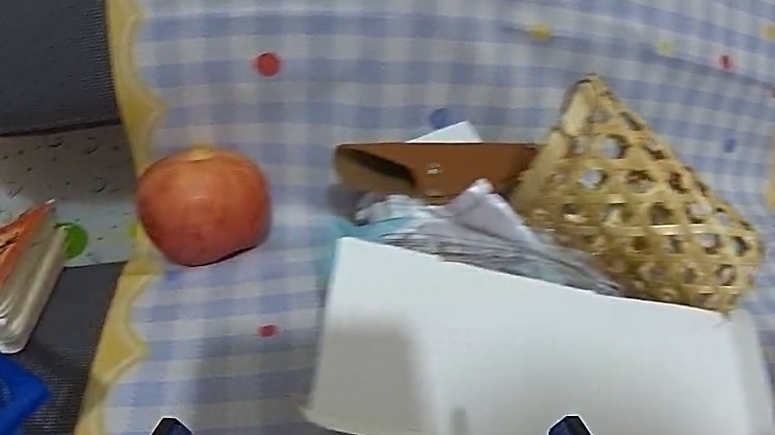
### Which half of the frame is the worse place to drop a tool that must not touch the red apple, left or right?
left

### If the image were cropped to keep only x >= width / 2, would the red apple be cut out?
yes

